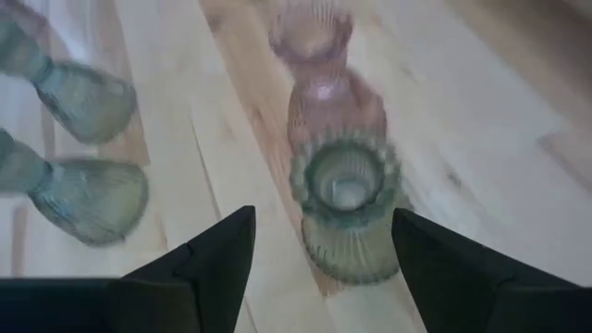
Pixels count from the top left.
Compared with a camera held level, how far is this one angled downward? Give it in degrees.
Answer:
Around 63°
